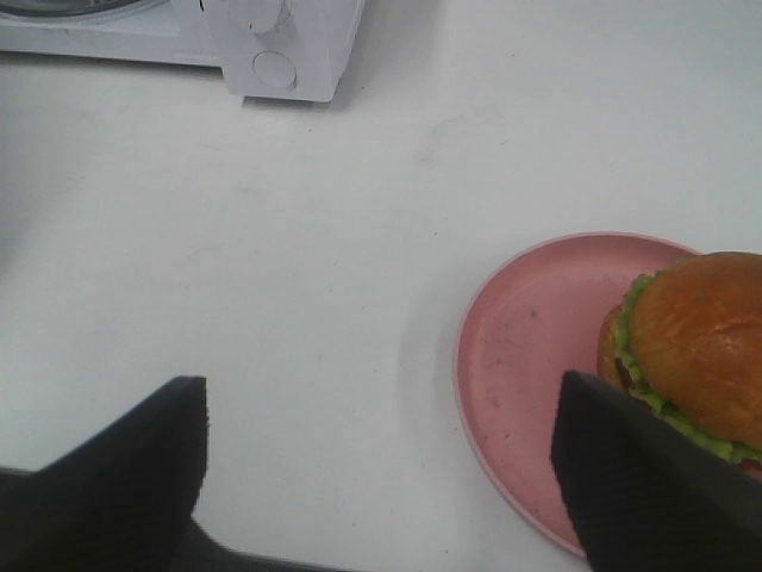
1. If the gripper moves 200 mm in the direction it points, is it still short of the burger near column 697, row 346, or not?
No
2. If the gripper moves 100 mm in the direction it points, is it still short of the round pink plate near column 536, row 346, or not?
Yes
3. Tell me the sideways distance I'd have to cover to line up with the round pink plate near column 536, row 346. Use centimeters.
10.3 cm to the right
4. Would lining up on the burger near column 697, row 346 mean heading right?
Yes
